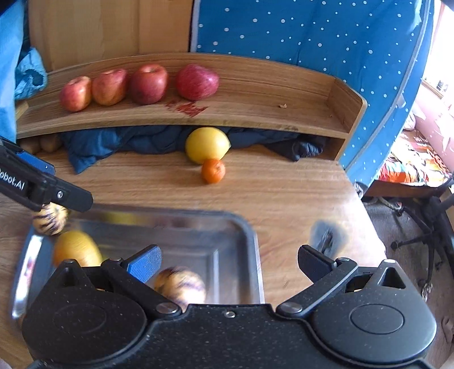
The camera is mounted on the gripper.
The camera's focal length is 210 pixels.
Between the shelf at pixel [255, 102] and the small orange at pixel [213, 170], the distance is 152 mm.
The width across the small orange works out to 33 mm.
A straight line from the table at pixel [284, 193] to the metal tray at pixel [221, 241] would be 123 mm long.
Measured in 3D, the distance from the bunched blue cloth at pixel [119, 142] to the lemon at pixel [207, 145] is 146 mm.
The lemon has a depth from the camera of 290 mm.
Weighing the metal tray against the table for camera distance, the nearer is the metal tray.
